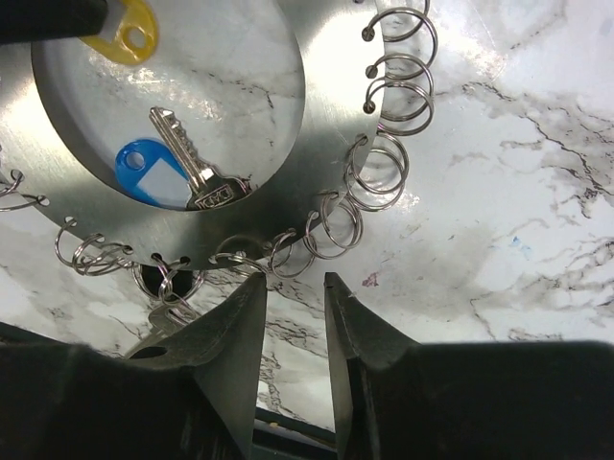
**Question:** Of the point at (387, 241) and the point at (251, 41), which one is farther from the camera? Return JSON.
**Answer:** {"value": "point at (387, 241)"}

**Question:** Please determine how far apart the point at (251, 41) and the point at (306, 263) are. Use inches. Return JSON.
**Answer:** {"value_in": 3.5}

**Question:** Do you think the point at (136, 169) or the point at (373, 345) is closer to the camera? Return JSON.
**Answer:** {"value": "point at (373, 345)"}

**Question:** Under 2.6 inches from the camera, the point at (82, 230)? Return JSON.
**Answer:** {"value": false}

**Question:** Compute the depth of the point at (306, 263) in camera coordinates. Use inches. Return JSON.
**Answer:** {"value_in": 6.6}

